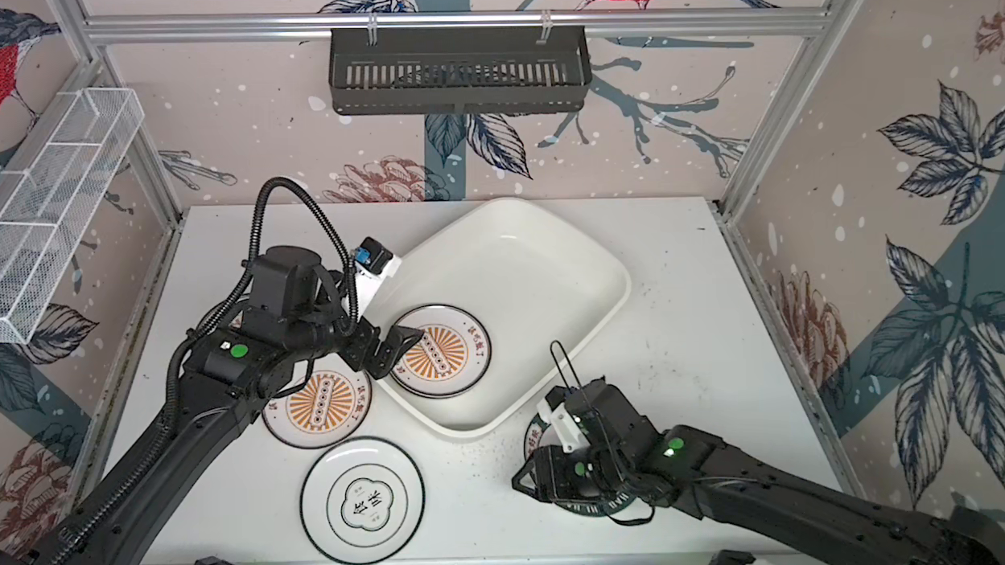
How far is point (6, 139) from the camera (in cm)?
81.4
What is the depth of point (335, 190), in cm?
124.6
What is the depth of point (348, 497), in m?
0.85
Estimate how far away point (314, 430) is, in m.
0.92
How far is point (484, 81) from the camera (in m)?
1.07
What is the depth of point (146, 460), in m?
0.46
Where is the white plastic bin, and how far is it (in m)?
(542, 288), 1.069 m
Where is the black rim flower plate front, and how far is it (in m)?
(363, 501), 0.850 m
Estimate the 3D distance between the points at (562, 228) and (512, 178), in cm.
18.9
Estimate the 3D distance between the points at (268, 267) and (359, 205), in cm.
71.2
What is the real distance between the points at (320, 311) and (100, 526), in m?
0.29
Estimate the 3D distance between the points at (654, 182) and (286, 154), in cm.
76.8
